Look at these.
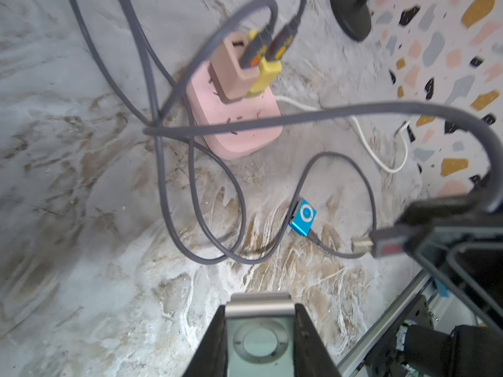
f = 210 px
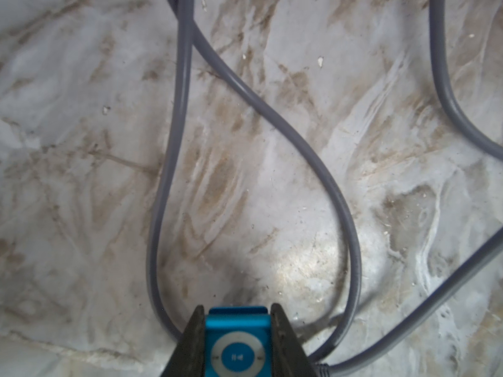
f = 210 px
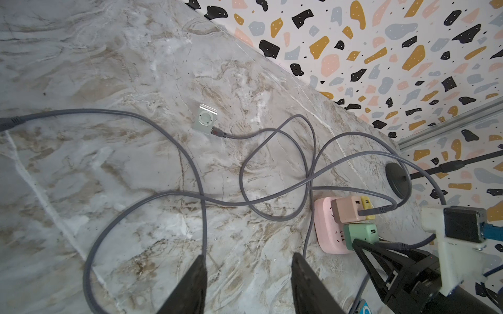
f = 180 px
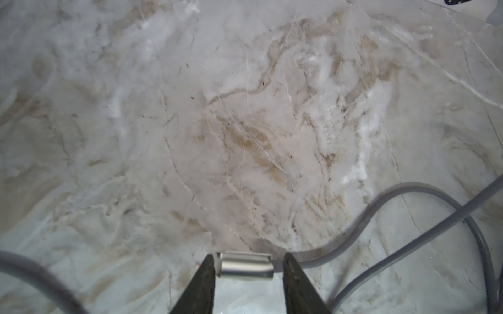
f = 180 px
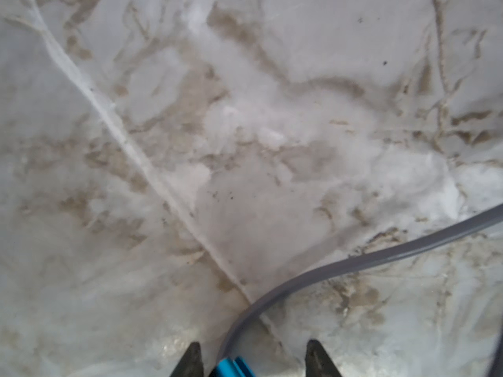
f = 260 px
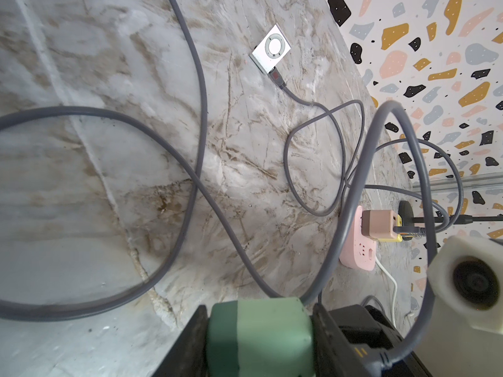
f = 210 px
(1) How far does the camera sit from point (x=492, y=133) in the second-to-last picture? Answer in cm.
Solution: The camera is 10.9 centimeters from point (x=492, y=133) in the second-to-last picture.
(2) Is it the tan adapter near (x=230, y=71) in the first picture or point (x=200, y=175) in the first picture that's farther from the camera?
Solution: Point (x=200, y=175) in the first picture, it's more distant.
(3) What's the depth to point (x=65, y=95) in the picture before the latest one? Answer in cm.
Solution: Close to 11.2 centimeters.
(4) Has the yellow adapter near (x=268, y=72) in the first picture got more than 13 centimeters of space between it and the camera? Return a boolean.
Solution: true
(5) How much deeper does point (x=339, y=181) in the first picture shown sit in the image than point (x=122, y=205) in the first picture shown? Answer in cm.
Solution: By about 15.0 centimeters.
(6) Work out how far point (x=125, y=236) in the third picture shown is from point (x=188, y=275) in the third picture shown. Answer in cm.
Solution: My estimate is 16.8 centimeters.
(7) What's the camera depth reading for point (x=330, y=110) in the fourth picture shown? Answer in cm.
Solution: Approximately 15.7 centimeters.
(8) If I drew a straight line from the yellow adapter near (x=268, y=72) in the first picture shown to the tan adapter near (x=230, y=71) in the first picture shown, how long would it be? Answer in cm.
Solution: I'd say 3.7 centimeters.
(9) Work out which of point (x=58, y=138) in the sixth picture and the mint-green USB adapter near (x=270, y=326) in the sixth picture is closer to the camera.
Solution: The mint-green USB adapter near (x=270, y=326) in the sixth picture, it seems.
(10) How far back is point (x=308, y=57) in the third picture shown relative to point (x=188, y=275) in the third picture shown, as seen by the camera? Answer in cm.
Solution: I'd say 40.6 centimeters.
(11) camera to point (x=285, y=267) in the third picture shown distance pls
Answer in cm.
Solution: Point (x=285, y=267) in the third picture shown sits about 28.2 centimeters away.
